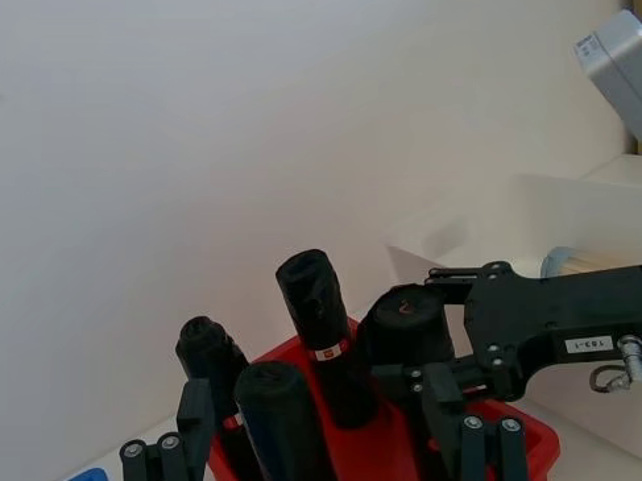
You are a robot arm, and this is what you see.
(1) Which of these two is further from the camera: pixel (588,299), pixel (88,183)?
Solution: pixel (88,183)
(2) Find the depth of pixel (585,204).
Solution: about 532 millimetres
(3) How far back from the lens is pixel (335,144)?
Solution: about 579 millimetres
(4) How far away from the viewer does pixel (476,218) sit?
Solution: about 599 millimetres
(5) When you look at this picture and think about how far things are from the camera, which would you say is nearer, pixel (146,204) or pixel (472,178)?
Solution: pixel (146,204)
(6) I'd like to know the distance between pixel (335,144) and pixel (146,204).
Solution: about 217 millimetres
